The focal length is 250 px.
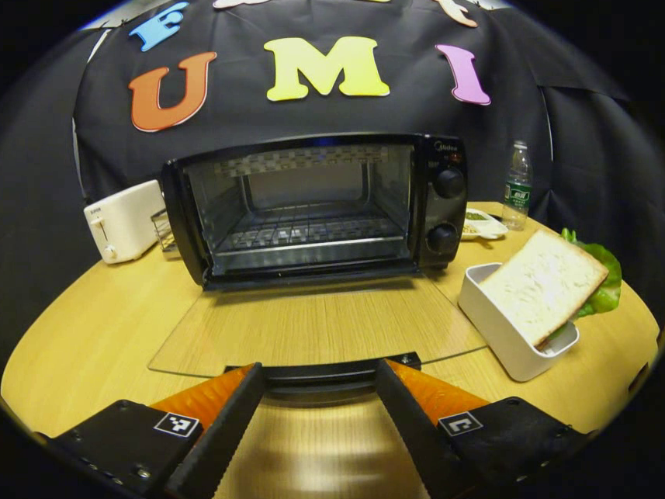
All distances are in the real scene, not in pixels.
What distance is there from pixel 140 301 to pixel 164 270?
9.7 cm

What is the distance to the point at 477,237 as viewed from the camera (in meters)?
0.41

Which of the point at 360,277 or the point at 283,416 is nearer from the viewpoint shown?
the point at 283,416

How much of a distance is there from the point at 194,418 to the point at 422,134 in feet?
1.00

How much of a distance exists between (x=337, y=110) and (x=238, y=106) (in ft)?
0.88

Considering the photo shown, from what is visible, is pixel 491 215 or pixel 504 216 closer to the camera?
pixel 504 216

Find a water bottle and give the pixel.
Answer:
(517, 186)

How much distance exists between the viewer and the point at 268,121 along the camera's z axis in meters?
0.56

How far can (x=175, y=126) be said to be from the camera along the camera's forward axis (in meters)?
0.52

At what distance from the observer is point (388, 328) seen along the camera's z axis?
23.2cm

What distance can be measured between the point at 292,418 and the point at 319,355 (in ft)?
0.24

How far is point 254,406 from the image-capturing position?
0.359 feet

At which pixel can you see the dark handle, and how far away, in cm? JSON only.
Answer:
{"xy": [322, 379], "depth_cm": 14.4}

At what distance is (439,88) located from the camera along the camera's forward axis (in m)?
0.54

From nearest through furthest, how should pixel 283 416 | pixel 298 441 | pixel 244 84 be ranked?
pixel 298 441 → pixel 283 416 → pixel 244 84

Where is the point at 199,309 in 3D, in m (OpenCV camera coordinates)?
(-0.169, 0.084, 0.272)

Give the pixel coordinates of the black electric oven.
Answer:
[326, 209]

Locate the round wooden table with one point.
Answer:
(85, 341)

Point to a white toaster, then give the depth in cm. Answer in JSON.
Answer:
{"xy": [122, 221], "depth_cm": 36.9}

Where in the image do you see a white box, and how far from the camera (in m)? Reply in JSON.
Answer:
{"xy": [497, 330], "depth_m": 0.179}

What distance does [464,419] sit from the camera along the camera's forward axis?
0.06 meters

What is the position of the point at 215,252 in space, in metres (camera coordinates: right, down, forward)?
(-0.150, 0.003, 0.293)

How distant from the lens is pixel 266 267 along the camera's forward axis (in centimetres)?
29.1
